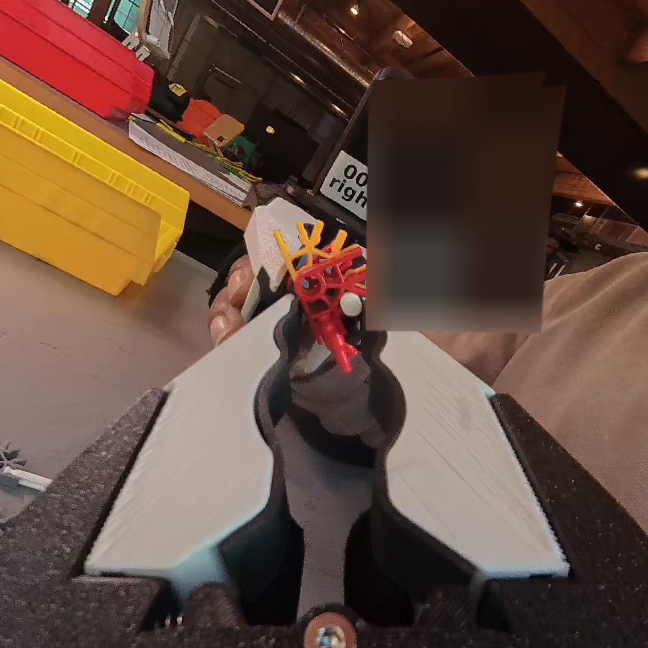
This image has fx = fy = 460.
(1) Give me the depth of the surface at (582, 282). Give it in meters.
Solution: 0.40 meters.
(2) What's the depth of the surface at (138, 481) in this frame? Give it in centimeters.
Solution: 8 centimeters or so.
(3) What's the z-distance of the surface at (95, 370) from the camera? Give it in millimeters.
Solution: That's 350 millimeters.
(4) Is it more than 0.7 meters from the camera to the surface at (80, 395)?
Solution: no
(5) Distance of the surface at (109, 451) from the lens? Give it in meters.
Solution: Approximately 0.08 meters.
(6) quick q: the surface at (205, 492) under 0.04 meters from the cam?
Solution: no
